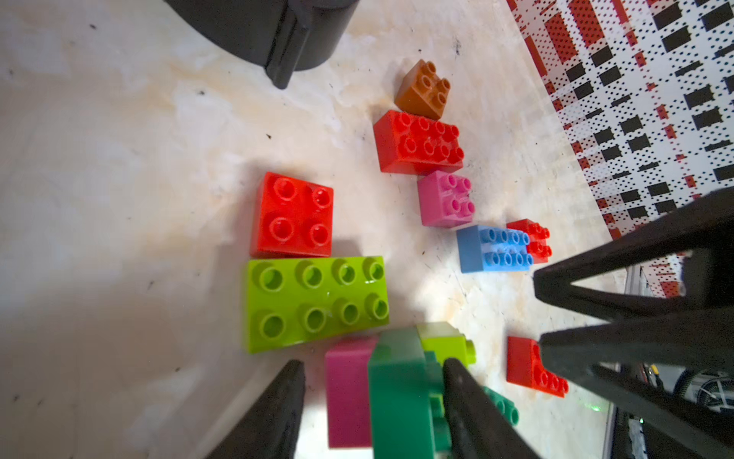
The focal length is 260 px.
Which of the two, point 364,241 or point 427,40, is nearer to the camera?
point 364,241

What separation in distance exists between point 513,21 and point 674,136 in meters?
0.29

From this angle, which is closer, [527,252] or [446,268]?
[446,268]

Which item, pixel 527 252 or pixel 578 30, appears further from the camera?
pixel 578 30

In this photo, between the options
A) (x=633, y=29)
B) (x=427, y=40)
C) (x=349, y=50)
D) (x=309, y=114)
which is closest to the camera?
(x=309, y=114)

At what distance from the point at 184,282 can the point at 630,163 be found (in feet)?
2.00

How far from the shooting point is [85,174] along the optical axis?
0.301ft

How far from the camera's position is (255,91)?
0.13 meters

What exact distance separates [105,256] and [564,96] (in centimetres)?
59.6

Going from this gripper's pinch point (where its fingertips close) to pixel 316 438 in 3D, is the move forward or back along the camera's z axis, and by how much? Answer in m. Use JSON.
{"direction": "forward", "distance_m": 0.020}

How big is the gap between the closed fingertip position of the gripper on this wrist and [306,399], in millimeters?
43

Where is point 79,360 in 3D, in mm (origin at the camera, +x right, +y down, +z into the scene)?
(-93, 40, 82)

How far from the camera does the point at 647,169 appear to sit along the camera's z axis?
41.6 centimetres

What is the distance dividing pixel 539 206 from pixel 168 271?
1.104 ft

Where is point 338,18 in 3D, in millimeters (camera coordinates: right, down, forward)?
(-16, -98, 129)

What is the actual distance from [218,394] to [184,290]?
0.04 metres

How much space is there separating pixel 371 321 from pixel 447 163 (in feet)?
0.39

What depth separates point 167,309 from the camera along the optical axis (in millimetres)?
97

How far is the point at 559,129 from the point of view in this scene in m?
0.38

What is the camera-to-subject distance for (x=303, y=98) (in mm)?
149

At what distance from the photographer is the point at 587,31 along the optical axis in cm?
39.2

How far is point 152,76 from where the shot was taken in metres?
0.11

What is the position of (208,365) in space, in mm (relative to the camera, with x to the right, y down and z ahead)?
(-63, 50, 100)

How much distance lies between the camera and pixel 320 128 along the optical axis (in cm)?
15.1

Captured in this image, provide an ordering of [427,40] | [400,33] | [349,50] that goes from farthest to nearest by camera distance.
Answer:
[427,40]
[400,33]
[349,50]

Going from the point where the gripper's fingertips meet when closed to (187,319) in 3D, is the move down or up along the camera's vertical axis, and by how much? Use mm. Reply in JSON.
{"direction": "up", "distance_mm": 17}

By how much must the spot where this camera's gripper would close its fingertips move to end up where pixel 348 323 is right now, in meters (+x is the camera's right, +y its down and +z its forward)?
(-0.010, -0.012, 0.015)
